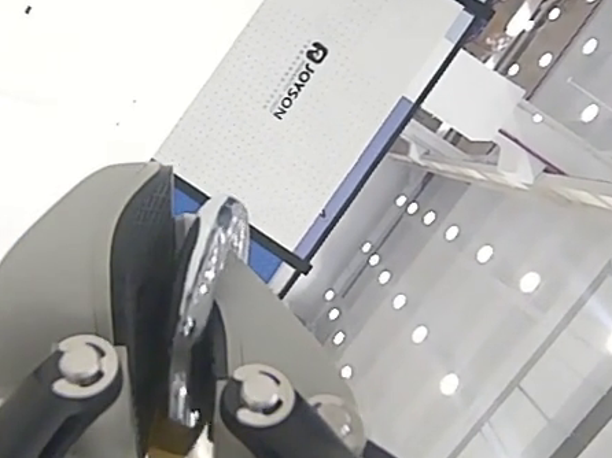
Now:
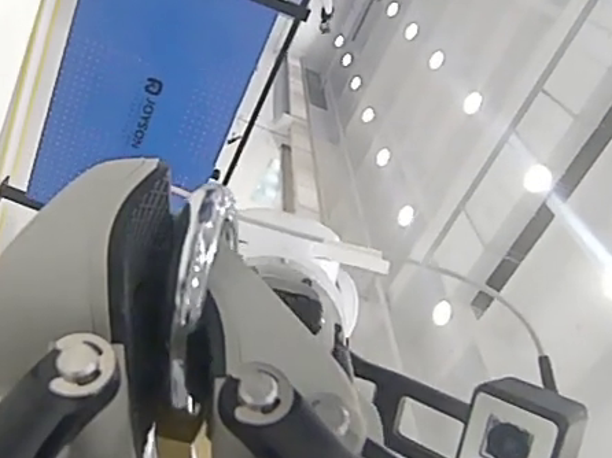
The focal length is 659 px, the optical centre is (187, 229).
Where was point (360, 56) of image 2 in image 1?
[347, 314]
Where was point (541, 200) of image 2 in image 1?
out of view
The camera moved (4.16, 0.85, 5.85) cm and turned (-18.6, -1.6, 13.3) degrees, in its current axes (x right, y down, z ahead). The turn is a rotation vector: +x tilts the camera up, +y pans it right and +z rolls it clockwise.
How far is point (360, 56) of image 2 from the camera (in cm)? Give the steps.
In image 1: (347, 314)
Lens distortion: small
Without the rotation = (347, 314) rotated by (18.6, 1.6, -13.3) degrees = (360, 57)
Shift in y = 57 - 56 = 1 px, too small to triangulate
Depth by eye ~ 949.6 cm
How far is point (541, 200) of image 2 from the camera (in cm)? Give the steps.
In image 1: out of view, so can't triangulate
Depth by eye ~ 721.9 cm
